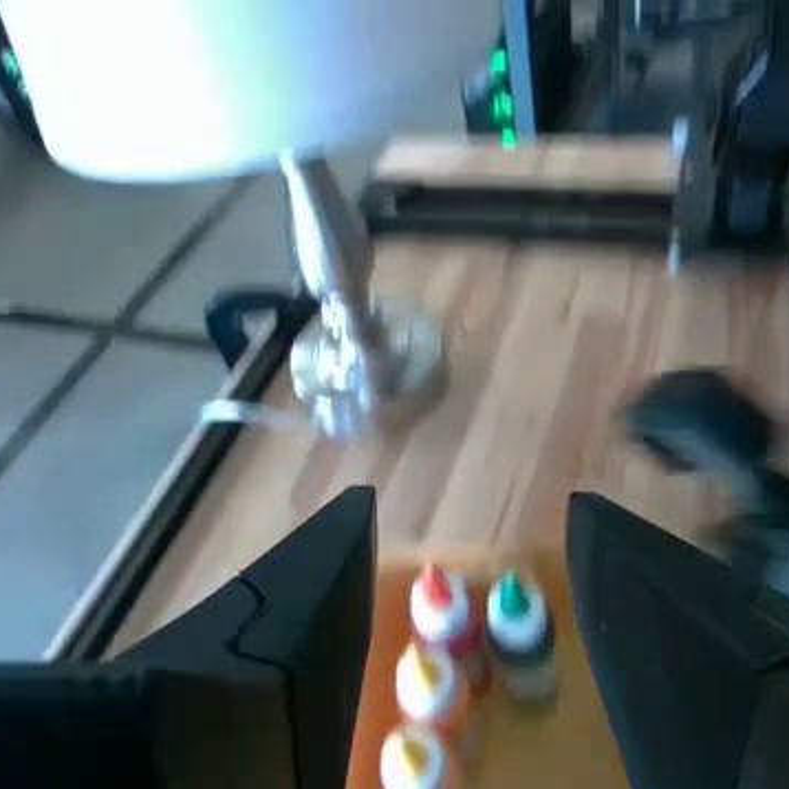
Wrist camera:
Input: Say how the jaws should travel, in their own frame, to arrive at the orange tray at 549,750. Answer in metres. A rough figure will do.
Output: right 0.06 m, down 0.25 m and forward 0.20 m
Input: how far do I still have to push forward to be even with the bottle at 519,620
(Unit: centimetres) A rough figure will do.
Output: 19 cm
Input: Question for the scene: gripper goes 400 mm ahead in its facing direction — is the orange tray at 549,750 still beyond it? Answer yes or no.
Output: no
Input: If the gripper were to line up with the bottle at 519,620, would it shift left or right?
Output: right
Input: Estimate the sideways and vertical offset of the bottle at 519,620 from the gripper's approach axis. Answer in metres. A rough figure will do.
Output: right 0.04 m and down 0.16 m
